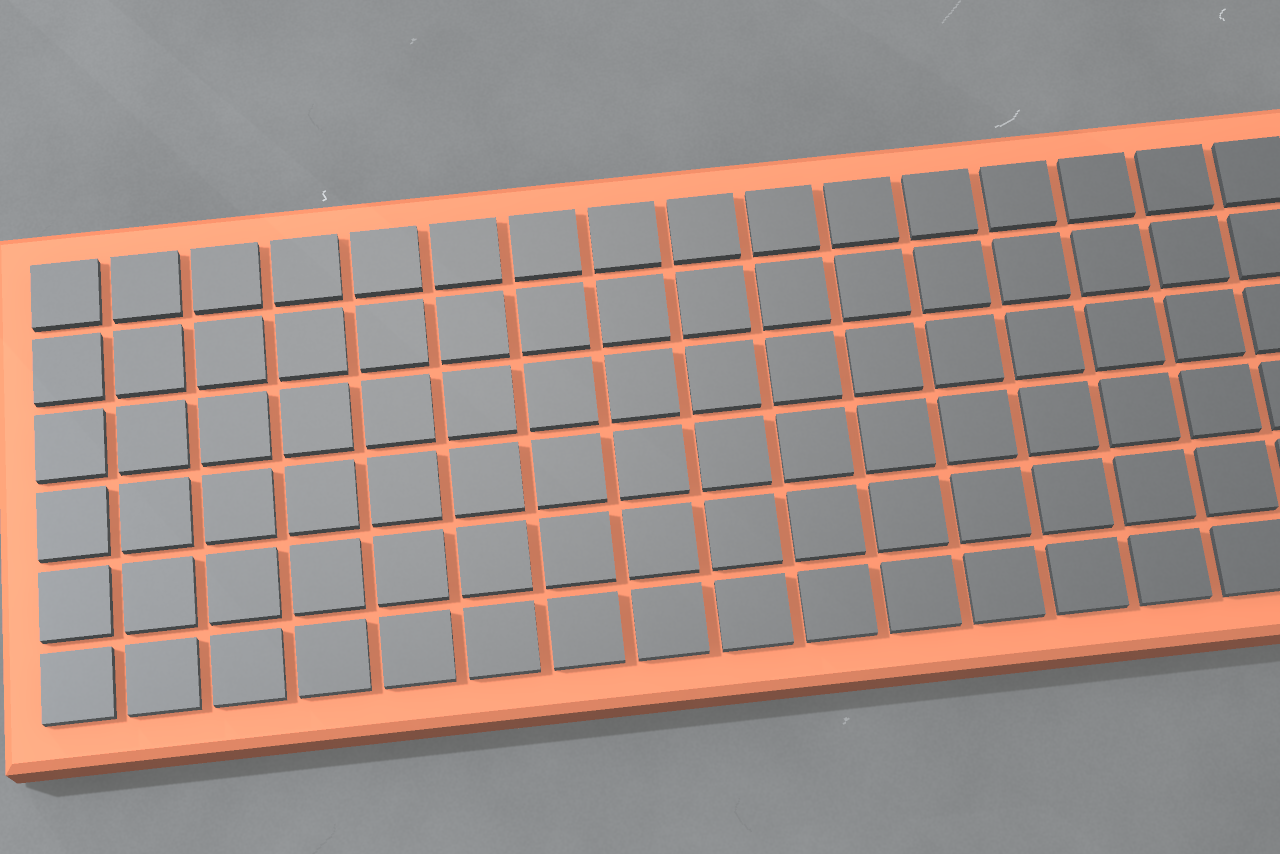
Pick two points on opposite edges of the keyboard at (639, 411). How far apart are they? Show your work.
Real size ≈ 13.0 cm
Opposite edges: (615, 178), (670, 710)
Size in the image = √((670 - 615)² + (710 - 178)²) = 535 px
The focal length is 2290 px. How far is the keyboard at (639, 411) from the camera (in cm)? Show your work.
Distance = focal length · real size / size in the image = 2290 · 13.0 / 535 = 55.6 cm
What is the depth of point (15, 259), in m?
0.546
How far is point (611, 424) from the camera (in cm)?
53.2
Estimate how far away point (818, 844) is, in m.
0.514
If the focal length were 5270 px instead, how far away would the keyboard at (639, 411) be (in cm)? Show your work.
Distance = focal length · real size / size in the image = 5270 · 13.0 / 535 = 128.1 cm
